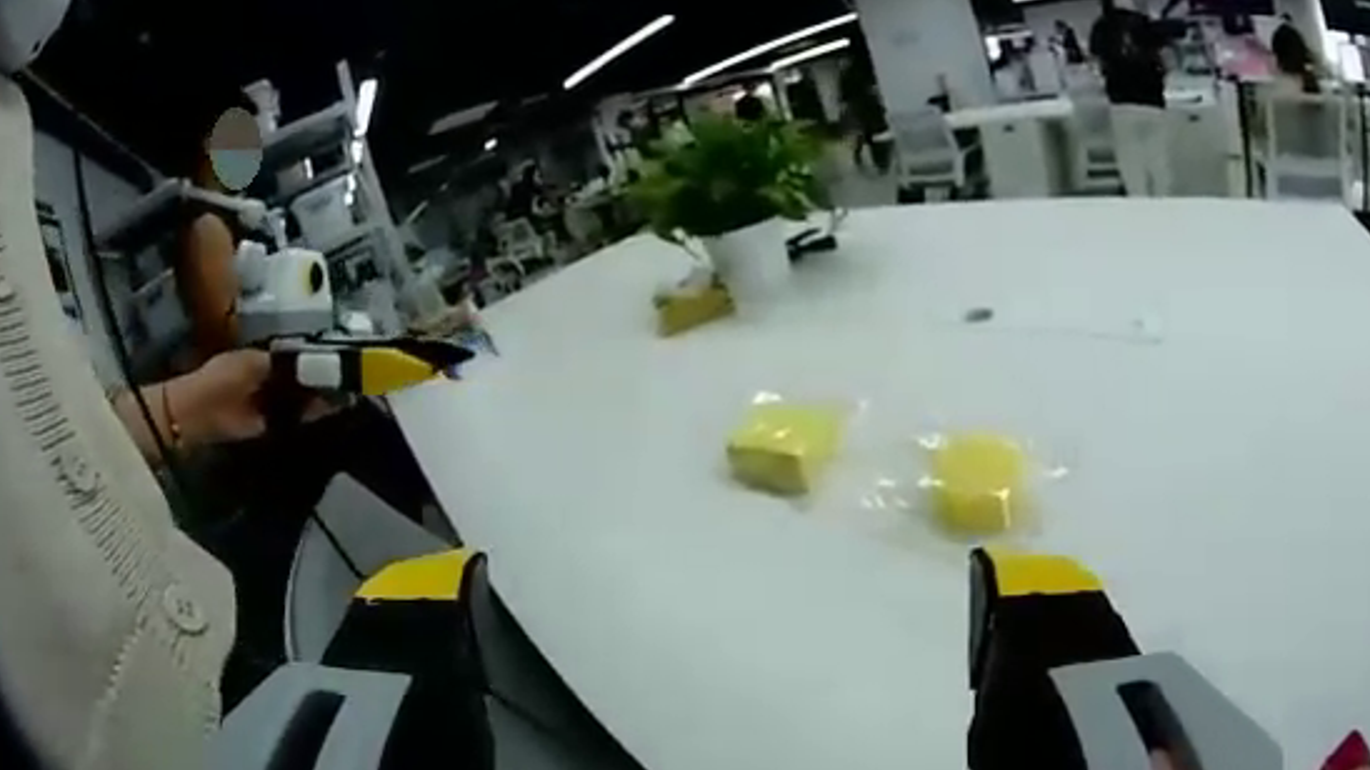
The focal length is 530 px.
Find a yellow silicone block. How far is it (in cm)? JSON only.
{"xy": [781, 448], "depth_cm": 43.7}
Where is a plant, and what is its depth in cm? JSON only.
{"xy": [741, 173], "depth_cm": 86.9}
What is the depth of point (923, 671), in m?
0.243
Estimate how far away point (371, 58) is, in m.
3.156
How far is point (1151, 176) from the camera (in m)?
2.025
